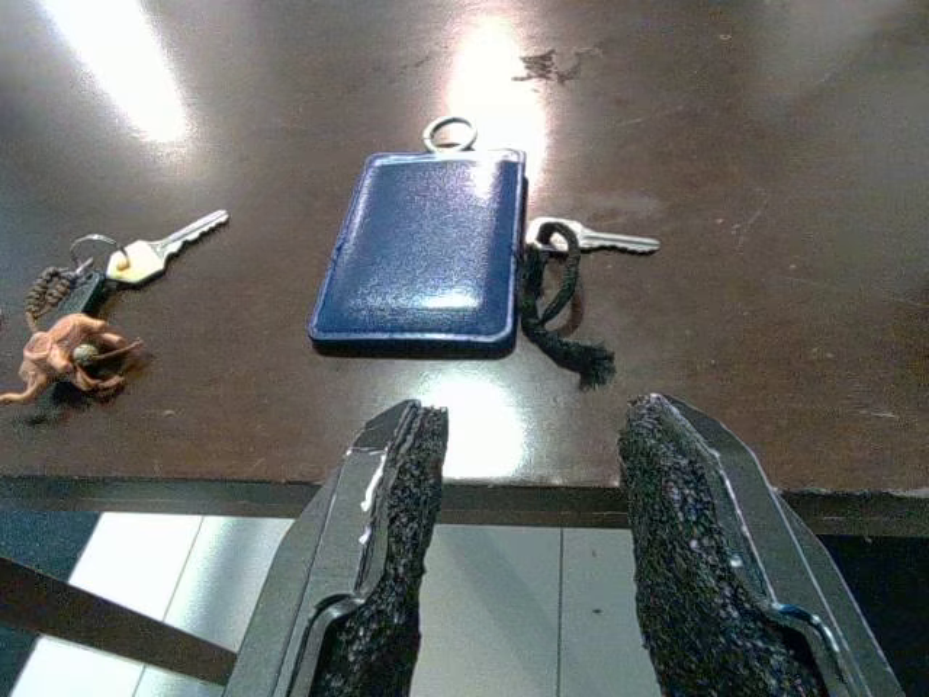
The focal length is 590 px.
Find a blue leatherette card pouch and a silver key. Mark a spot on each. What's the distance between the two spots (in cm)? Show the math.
Blue leatherette card pouch: pixel (421, 275), depth ≈ 21.0 cm
Silver key: pixel (140, 260), depth ≈ 23.2 cm
Difference in the image plane ≈ 11.5 cm
Depth difference = 23.2 − 21.0 = 2.2 cm
Straight-line distance = √(difference in the image plane² + depth difference²) = √(11.5² + 2.2²) = 11.7 cm
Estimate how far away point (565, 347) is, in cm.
19.5
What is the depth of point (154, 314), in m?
0.219
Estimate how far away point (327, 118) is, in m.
0.296
